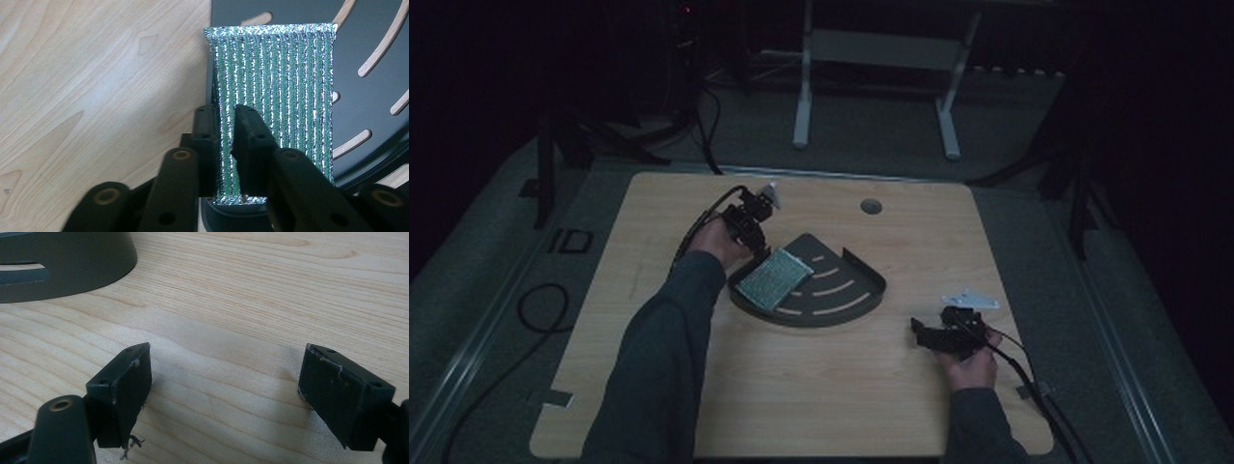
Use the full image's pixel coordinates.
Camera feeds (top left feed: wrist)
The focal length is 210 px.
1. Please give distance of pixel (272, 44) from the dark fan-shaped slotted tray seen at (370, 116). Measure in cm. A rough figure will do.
Going straight from pixel (272, 44) to the dark fan-shaped slotted tray seen at (370, 116) covers 10 cm.
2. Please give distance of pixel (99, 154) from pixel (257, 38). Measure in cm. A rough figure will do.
Going straight from pixel (99, 154) to pixel (257, 38) covers 15 cm.
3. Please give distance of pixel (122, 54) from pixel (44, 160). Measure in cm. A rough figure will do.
Going straight from pixel (122, 54) to pixel (44, 160) covers 11 cm.
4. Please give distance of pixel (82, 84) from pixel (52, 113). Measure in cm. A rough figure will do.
Going straight from pixel (82, 84) to pixel (52, 113) covers 3 cm.
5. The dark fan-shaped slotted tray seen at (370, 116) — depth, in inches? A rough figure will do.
Relative to the camera, the dark fan-shaped slotted tray seen at (370, 116) sits at a depth of 7 in.
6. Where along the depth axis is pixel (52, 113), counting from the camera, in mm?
In this image, the depth of pixel (52, 113) is roughly 167 mm.
